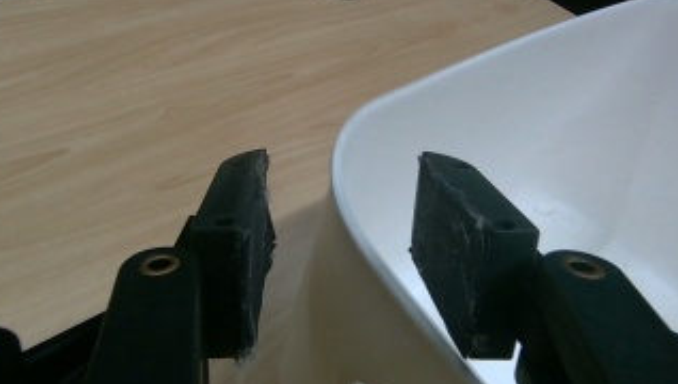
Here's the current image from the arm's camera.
From where the picture was taken, the point at (288,286) is about 24.7 cm away.
From where the picture was taken, the point at (244,50) is about 37.8 cm away.
From where the picture was taken, the point at (135,156) is about 27.9 cm away.
From where the picture was taken, the point at (41,242) is about 22.9 cm away.
From where the picture was taken, the point at (433,103) is about 16.2 cm away.
From where the picture was taken, the point at (489,274) is about 7.7 cm away.
Relative to the camera, the point at (608,182) sits at a depth of 29.5 cm.
